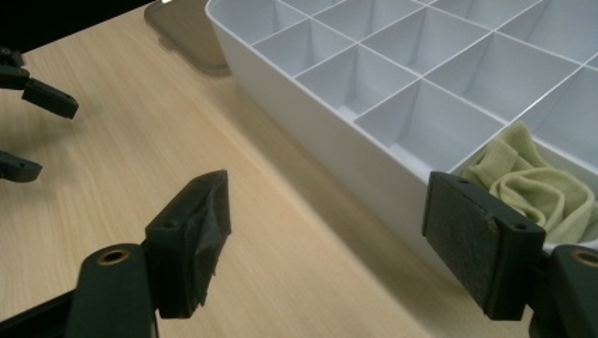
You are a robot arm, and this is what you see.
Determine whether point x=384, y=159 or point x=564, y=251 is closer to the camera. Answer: Point x=564, y=251
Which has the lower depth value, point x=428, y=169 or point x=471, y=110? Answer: Point x=471, y=110
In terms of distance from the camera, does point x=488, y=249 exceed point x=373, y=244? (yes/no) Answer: No
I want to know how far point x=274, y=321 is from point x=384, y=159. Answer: ~4.4 inches
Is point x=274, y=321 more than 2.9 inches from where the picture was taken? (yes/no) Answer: Yes
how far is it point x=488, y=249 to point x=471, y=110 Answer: ~5.6 inches
